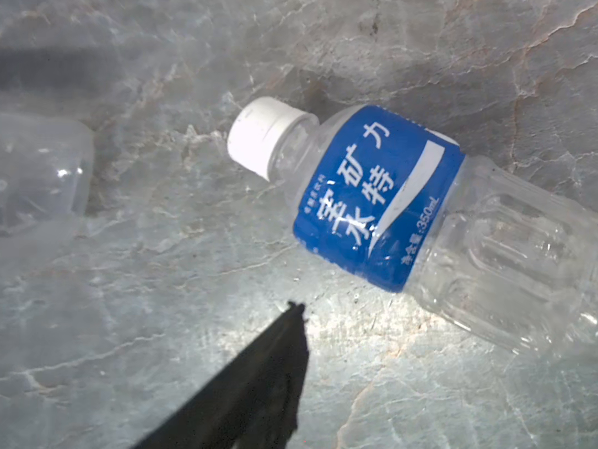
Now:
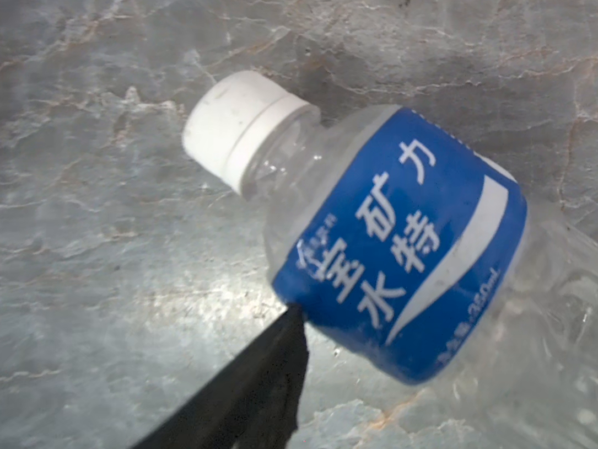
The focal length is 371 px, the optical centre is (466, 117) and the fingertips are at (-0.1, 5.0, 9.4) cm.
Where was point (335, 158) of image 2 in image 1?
[322, 142]
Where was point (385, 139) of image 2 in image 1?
[354, 124]
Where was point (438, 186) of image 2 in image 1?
[392, 148]
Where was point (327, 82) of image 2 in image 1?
[324, 99]
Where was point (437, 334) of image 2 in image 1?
[398, 243]
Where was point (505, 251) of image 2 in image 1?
[442, 185]
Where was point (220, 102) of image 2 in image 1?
[247, 119]
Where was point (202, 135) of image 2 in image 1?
[237, 143]
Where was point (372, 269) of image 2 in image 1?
[351, 206]
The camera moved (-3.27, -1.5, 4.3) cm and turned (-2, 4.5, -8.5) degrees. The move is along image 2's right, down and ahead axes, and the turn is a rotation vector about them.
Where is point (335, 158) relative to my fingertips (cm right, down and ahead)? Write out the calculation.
In image 1: (322, 142)
Lens distortion: small
Without the rotation = (322, 142) rotated by (2, -4.5, 8.5) degrees = (286, 105)
Parallax in y = 105 - 158 = -53 px
Pixels from centre = 105 - 117 = -12 px
Depth = (focal length * move down - pixels from centre * move ahead) / parallax = (371 * (-1.5) - (-12) * 4.3) / (-53) = (-556.5 - (-51.6)) / (-53) = -504.9 / (-53) = 9.5 cm
Right of the camera = (x - centre x) * depth / focal length = (335 - 466) * 9.5 / 371 = -3.4 cm
Down from the camera = (y - centre y) * depth / focal length = (158 - 117) * 9.5 / 371 = 1.0 cm
From the fingertips = (right, down, depth) - fingertips = (-3.4, 1.0, 9.5) - (-0.1, 5.0, 9.4) = (-3.3, -4.0, 0.1) cm
Would closing now pinch that exact spot? no
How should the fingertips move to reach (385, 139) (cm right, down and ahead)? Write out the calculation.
In image 1: (354, 124)
Lens distortion: small
Without the rotation = (354, 124) rotated by (2, -4.5, 8.5) degrees = (323, 92)
Parallax in x = 323 - 385 = -62 px
Pixels from centre = 323 - 466 = -143 px
Depth = (focal length * move right - pixels from centre * move ahead) / parallax = (371 * (-3.27) - (-143) * 4.3) / (-62) = (-1213.17 - (-614.9)) / (-62) = -598.27 / (-62) = 9.6 cm
Right of the camera = (x - centre x) * depth / focal length = (385 - 466) * 9.6 / 371 = -2.1 cm
Down from the camera = (y - centre y) * depth / focal length = (139 - 117) * 9.6 / 371 = 0.6 cm
From the fingertips = (right, down, depth) - fingertips = (-2.1, 0.6, 9.6) - (-0.1, 5.0, 9.4) = (-2.0, -4.4, 0.2) cm
Would closing now pinch that exact spot? no
